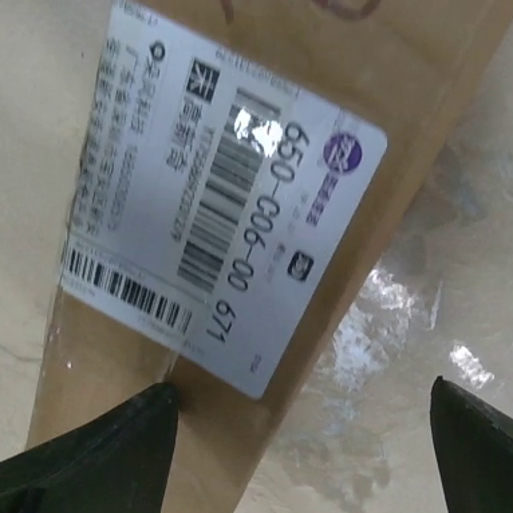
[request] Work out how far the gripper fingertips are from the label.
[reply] 0.062 m
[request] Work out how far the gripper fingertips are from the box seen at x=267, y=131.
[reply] 0.071 m
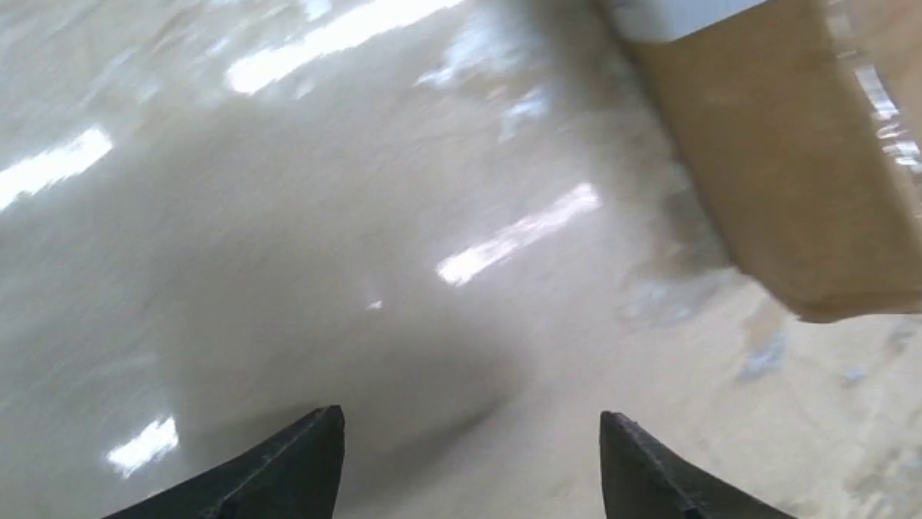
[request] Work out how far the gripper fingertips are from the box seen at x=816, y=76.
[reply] 0.105 m
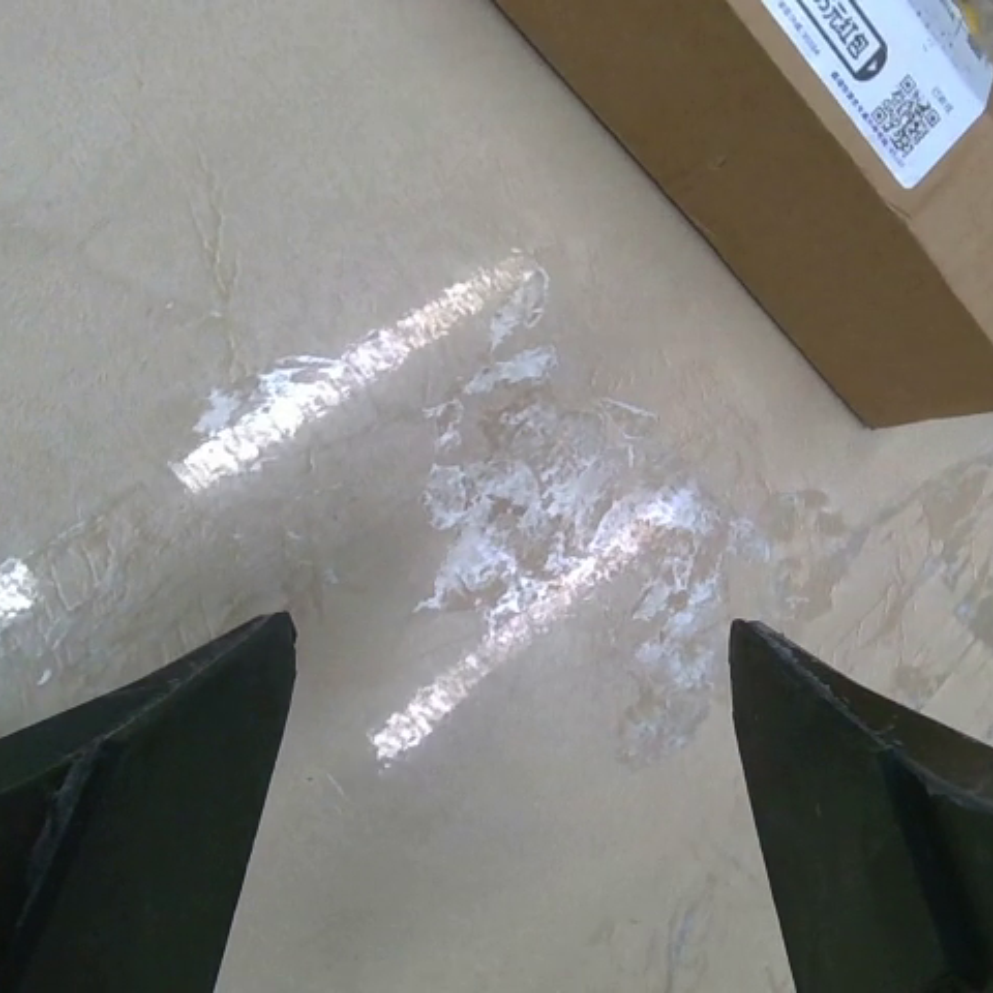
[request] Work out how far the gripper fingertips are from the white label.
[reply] 0.193 m
